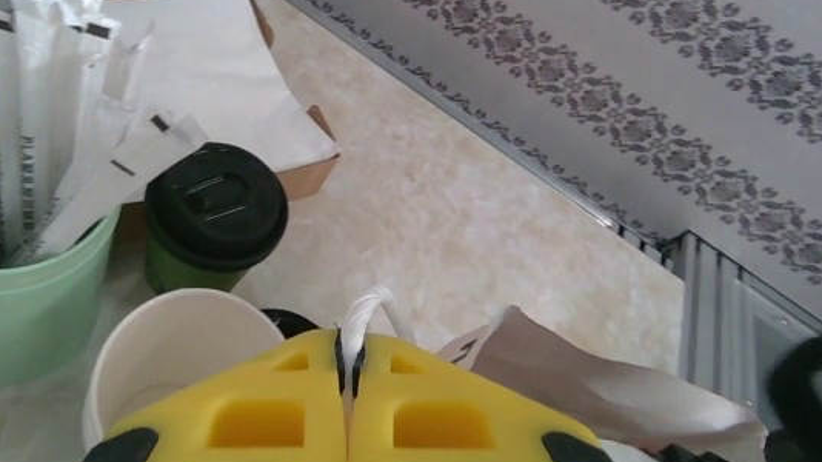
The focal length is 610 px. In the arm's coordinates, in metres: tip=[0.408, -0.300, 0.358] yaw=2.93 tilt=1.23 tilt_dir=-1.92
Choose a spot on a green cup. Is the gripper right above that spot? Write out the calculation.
Green cup: at (193, 267)
Spot straight below the gripper: below the image
Offset right in the image ≈ -0.005 m
Offset up in the image ≈ 0.146 m
Image right, in the arm's axes = (cos(yaw), sin(yaw)) = (cos(2.93), sin(2.93)) = (-0.978, 0.210)
Image up, in the arm's axes = (-sin(yaw), cos(yaw)) = (-0.210, -0.978)
Move = offset right × image right + offset up × image up = -0.005 × (-0.978, 0.210) + 0.146 × (-0.210, -0.978) = (-0.026, -0.144) m
New position = tip + move = (0.408, -0.300) + (-0.026, -0.144) = (0.382, -0.444) m
Length of the move = √((-0.026)² + (-0.144)²) = 0.146 m
Lined up (within 0.02 m)? 0.146 ≥ 0.02, so no
